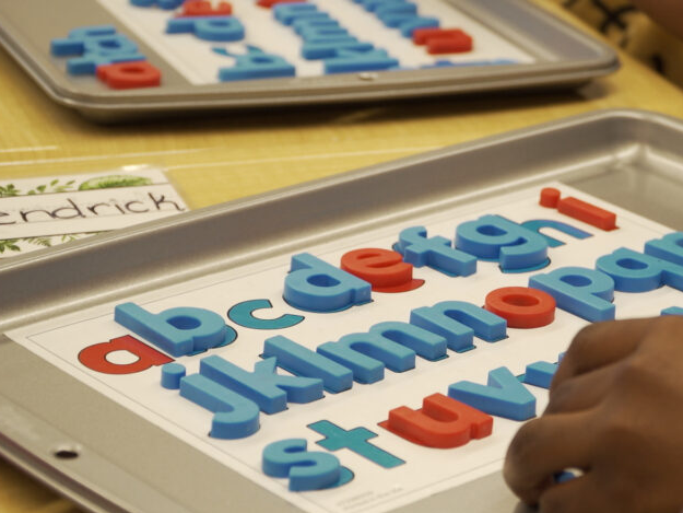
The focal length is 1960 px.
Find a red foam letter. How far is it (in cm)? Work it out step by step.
Position in the image: (439, 422)
Edge pixels: (380, 422), (492, 423)
Span in the image = sqrt((492 - 380)^2 + (423 - 422)^2) = 112 px
Actual span: about 3.7 cm
Depth = focal length * actual span / span in the image = 1960 * 3.7 / 112 = 64.8 cm
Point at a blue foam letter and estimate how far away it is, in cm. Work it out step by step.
Position in the image: (261, 384)
Edge pixels: (201, 368), (320, 397)
Span in the image = sqrt((320 - 201)^2 + (397 - 368)^2) = 122 px
Actual span: about 4.2 cm
Depth = focal length * actual span / span in the image = 1960 * 4.2 / 122 = 67.5 cm
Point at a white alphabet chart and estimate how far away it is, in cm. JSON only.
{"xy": [389, 346], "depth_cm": 69.3}
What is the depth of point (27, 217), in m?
0.797
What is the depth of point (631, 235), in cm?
82.1
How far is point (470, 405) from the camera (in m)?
0.666
